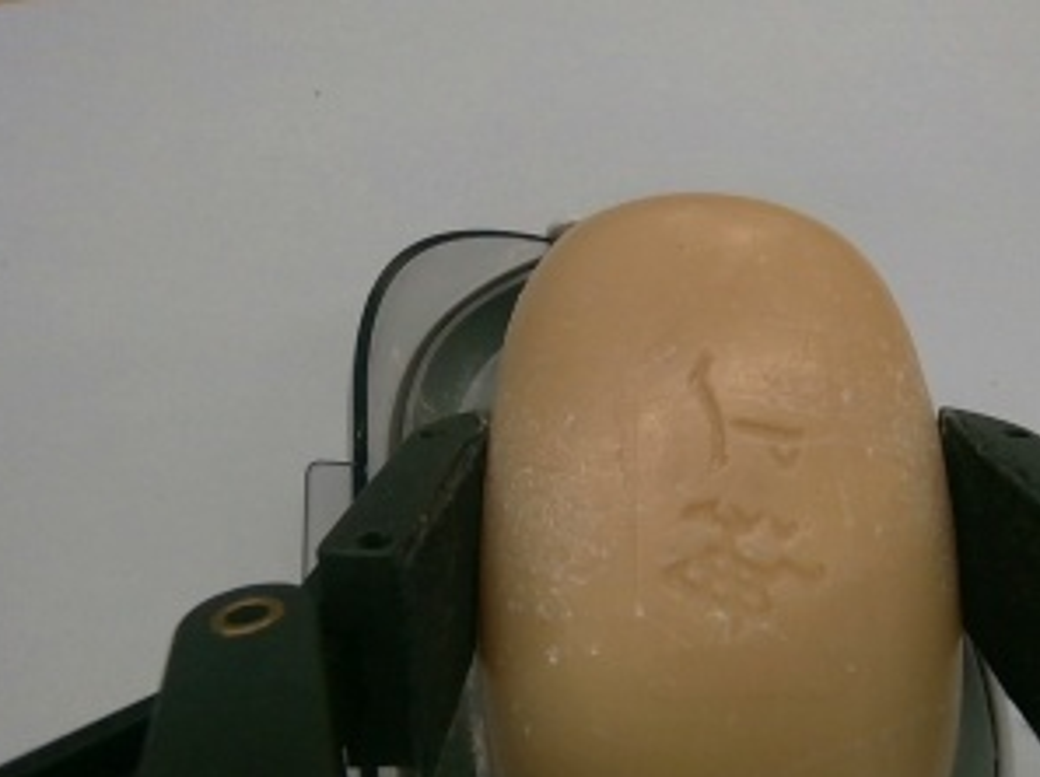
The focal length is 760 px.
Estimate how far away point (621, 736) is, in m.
0.07
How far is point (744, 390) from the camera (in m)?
0.08
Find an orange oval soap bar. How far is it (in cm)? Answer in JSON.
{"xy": [719, 589], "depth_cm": 7.4}
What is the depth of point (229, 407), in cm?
18.2
